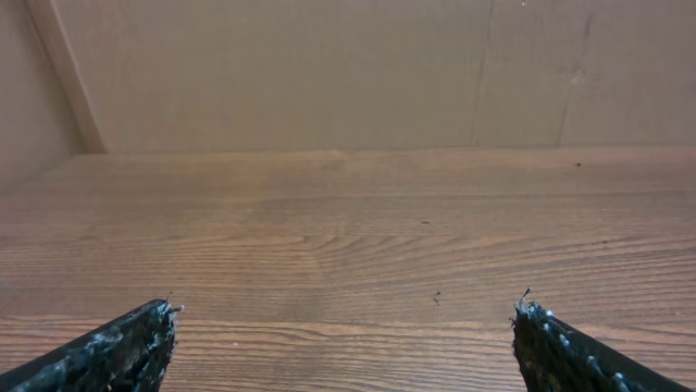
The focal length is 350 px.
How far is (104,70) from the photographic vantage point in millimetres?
585

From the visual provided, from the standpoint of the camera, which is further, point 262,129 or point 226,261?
point 262,129

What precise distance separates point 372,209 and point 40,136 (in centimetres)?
58.6

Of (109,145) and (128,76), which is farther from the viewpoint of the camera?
(109,145)

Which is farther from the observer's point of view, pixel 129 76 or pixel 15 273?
pixel 129 76

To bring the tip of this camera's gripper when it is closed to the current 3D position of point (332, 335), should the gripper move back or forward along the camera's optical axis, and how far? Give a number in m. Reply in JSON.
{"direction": "forward", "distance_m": 0.194}

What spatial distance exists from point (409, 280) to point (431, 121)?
33.8 cm

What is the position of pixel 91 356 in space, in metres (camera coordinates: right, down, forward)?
(-0.048, 0.030, 0.066)

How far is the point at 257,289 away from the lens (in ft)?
1.11

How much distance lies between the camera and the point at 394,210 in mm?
445

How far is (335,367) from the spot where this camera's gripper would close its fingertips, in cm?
19.5

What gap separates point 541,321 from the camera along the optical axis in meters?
0.08

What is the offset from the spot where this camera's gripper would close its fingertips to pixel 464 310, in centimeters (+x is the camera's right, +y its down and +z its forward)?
(10.1, 6.5, 21.0)

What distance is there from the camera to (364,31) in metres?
0.53

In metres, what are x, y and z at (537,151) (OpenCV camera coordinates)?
(0.311, -0.074, 0.579)

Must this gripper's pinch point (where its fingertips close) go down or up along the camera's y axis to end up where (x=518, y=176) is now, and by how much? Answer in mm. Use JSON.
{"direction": "up", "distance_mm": 62}

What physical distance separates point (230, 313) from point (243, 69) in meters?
0.41

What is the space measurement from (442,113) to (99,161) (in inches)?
23.79

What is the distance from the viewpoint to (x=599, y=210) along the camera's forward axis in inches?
16.75

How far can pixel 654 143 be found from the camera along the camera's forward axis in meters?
0.59

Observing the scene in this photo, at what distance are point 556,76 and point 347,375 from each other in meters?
0.54

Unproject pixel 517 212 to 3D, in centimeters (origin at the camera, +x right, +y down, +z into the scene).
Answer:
(20.5, 2.0, 43.1)

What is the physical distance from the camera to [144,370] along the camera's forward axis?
0.08m

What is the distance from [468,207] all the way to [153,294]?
363 mm

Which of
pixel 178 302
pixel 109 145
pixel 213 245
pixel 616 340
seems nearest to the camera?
pixel 616 340

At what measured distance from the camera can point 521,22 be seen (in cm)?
51.5

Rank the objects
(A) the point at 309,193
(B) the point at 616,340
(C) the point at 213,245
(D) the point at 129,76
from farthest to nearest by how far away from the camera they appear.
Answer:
(D) the point at 129,76, (A) the point at 309,193, (C) the point at 213,245, (B) the point at 616,340
